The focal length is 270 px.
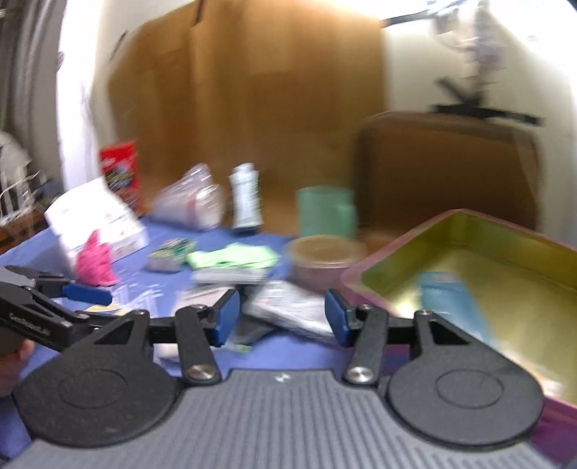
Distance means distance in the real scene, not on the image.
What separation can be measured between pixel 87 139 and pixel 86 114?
3.62 inches

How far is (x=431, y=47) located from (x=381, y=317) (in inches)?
18.64

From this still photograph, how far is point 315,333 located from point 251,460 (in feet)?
0.673

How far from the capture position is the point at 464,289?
0.227 metres

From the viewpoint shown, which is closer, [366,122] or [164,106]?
[366,122]

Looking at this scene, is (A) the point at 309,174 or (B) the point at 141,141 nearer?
(A) the point at 309,174

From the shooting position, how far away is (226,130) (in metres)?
0.540

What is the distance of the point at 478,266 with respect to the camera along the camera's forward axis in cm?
32.1

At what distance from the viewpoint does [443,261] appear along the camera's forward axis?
344 millimetres

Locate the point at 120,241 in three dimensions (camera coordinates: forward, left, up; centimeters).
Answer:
(38.5, 26.2, -1.9)

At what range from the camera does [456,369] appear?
49 mm

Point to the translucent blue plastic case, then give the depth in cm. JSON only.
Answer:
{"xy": [447, 299], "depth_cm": 21.7}

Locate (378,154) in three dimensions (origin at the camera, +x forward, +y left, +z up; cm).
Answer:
(41.0, -16.4, 12.7)

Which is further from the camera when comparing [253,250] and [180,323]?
[253,250]

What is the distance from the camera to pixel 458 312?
0.199 metres

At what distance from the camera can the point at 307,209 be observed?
0.417 metres

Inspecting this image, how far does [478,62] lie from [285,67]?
0.345 metres

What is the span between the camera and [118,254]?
15.27 inches
